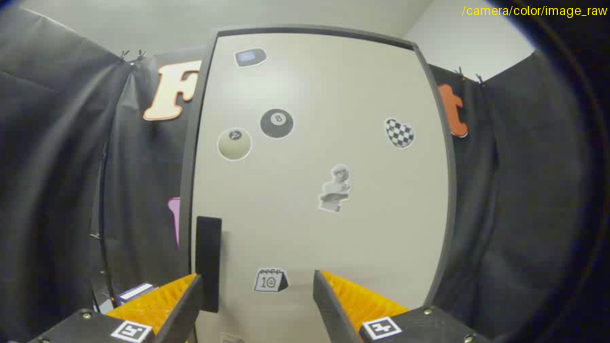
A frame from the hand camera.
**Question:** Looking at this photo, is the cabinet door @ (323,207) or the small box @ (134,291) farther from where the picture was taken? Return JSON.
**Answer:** {"estimate": "small box"}

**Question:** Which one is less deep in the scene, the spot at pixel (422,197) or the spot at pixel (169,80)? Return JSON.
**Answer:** {"estimate": "spot at pixel (422,197)"}

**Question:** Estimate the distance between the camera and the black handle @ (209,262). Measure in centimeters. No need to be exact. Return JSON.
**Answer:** {"estimate_cm": 20}

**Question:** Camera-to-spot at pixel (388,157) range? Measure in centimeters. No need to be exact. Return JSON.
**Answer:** {"estimate_cm": 25}

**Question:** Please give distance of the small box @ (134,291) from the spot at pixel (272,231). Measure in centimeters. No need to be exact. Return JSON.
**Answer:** {"estimate_cm": 56}

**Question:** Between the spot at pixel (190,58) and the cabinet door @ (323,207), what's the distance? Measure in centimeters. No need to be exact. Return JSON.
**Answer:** {"estimate_cm": 93}

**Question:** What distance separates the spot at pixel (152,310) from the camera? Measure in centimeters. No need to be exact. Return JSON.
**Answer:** {"estimate_cm": 7}

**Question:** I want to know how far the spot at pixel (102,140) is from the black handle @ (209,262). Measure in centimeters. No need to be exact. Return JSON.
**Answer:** {"estimate_cm": 86}

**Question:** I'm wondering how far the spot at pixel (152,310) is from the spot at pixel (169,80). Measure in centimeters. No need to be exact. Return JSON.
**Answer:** {"estimate_cm": 96}

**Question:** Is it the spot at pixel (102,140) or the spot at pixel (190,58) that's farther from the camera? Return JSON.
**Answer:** {"estimate": "spot at pixel (190,58)"}

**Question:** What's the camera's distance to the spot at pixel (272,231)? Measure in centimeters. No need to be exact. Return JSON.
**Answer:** {"estimate_cm": 23}

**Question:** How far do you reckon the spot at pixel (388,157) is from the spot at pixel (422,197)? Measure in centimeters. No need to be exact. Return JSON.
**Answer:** {"estimate_cm": 7}

